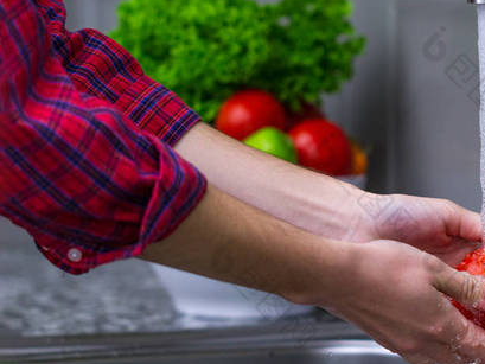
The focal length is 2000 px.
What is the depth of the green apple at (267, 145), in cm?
226.4
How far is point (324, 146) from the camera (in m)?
2.334
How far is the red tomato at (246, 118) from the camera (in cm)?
235.7
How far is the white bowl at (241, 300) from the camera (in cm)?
224.0
